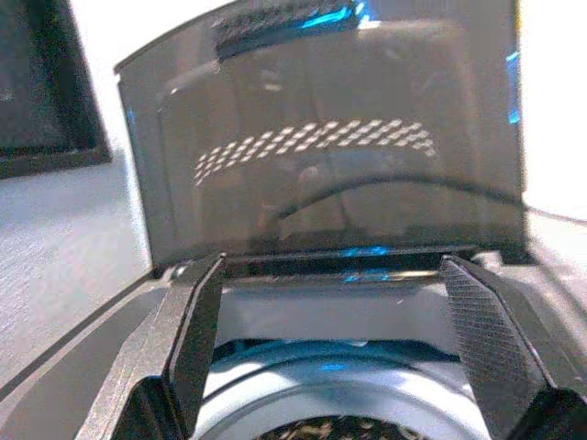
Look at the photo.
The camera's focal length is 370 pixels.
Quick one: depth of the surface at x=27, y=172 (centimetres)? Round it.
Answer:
Around 51cm.
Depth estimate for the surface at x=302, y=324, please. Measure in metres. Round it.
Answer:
Around 0.45m.
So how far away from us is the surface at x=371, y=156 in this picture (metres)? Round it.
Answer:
About 0.40m.
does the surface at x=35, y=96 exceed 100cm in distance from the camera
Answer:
no
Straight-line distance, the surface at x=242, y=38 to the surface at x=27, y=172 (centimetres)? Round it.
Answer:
That's roughly 36cm.
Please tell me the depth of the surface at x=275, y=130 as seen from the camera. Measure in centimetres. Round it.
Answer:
Approximately 42cm.
